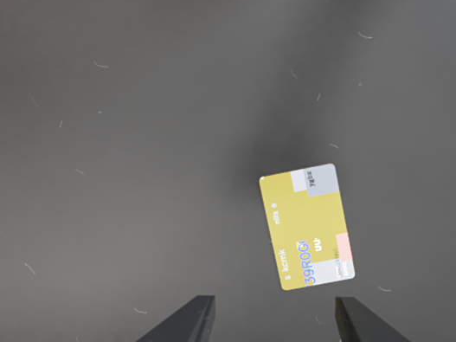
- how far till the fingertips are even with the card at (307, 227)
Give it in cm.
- Approx. 8.6 cm.
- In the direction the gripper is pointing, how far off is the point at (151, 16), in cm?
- Approx. 8.4 cm.
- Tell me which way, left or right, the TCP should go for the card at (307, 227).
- Right.
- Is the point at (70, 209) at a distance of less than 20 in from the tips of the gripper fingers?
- Yep.
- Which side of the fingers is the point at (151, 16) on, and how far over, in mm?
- Left 84 mm.
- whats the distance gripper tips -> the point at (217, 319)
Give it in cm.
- Approx. 12.0 cm.
